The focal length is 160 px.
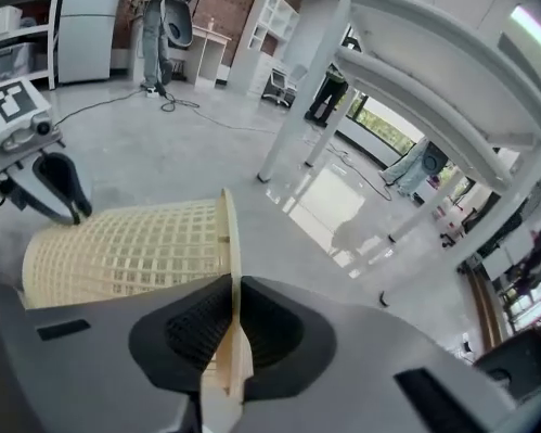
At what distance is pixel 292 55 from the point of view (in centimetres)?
260.2

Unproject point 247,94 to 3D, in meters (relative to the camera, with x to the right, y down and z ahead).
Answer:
(-0.324, -2.096, 2.367)

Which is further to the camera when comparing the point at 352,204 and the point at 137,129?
the point at 352,204

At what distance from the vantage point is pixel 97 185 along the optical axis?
12.34 inches

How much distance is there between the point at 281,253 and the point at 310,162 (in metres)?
0.762

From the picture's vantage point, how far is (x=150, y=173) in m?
0.444

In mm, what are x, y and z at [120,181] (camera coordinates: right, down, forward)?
(-455, -98, 366)

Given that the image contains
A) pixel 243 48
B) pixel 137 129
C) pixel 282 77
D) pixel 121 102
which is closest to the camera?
pixel 137 129

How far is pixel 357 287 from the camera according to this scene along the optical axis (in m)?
0.550

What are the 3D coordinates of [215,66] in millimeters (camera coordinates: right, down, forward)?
(-682, -2068, 1629)

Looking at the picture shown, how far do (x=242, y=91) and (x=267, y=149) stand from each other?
2304 millimetres

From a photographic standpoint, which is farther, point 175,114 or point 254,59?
point 254,59

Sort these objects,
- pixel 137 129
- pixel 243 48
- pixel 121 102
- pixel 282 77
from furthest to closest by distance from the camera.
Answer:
pixel 282 77 > pixel 243 48 > pixel 121 102 > pixel 137 129

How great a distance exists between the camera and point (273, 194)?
2.215 ft

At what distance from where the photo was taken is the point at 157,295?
62mm

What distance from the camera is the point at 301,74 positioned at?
93.64 inches

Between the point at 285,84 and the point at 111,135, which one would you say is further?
the point at 285,84

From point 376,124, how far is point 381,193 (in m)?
2.247

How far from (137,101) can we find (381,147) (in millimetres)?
3679

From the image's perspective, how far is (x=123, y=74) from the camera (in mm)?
1081

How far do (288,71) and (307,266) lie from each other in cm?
356.8

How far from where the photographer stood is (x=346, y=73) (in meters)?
0.480

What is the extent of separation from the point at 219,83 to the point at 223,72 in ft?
0.729
